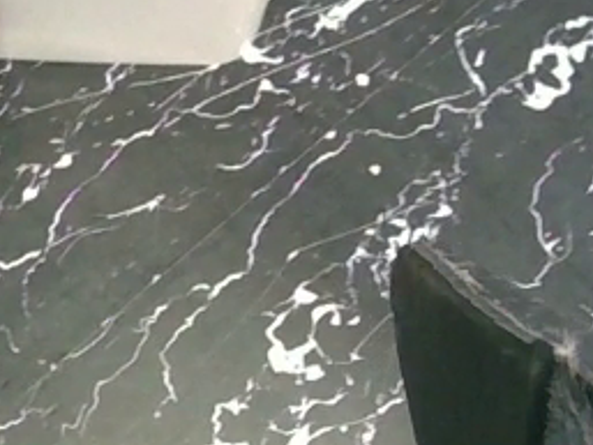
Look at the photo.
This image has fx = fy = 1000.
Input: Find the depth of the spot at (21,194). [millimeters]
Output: 443 mm.
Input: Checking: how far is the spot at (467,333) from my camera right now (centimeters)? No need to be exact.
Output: 12 cm.
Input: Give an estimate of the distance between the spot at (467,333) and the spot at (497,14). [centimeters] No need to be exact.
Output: 44 cm.
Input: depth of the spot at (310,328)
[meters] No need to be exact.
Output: 0.45 m.
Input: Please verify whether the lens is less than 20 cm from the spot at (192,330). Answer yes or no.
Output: No.
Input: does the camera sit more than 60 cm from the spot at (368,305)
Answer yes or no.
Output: No.
